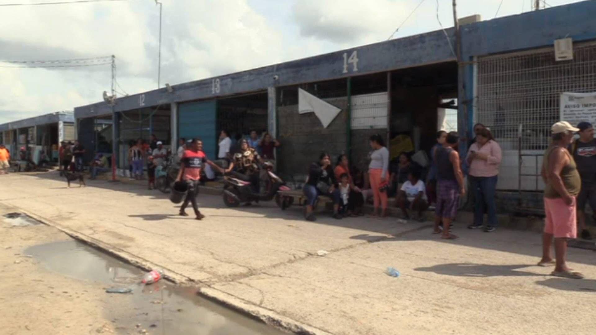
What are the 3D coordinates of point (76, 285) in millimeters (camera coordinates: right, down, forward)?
(-2599, 1388, 5793)

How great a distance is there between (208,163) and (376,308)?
728 centimetres

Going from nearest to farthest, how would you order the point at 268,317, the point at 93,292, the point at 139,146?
the point at 268,317
the point at 93,292
the point at 139,146

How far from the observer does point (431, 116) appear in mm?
15773

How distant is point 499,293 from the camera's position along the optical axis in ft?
16.7

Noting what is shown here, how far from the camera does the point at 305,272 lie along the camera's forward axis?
6109 mm

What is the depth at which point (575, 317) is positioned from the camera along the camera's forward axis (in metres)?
4.37

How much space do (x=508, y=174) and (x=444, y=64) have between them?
3118 millimetres

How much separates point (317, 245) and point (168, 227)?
3.27 metres

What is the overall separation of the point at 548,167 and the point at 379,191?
4534 mm

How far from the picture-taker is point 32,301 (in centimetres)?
517

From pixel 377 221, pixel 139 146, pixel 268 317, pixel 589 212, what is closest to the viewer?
pixel 268 317

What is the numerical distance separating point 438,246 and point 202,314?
396 cm

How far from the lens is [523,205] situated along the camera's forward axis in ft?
28.9

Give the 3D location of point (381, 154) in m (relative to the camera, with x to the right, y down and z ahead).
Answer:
(1.68, -0.26, 9.92)

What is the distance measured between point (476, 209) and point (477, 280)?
10.9ft

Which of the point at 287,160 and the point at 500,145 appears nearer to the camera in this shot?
the point at 500,145

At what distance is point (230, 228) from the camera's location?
914 cm

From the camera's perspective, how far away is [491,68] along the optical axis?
9.35 m

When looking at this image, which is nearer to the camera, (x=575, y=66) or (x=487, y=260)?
(x=487, y=260)

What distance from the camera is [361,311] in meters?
4.67

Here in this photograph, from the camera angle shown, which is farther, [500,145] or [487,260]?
[500,145]

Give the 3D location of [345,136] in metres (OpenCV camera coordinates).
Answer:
(1.19, -0.77, 12.36)
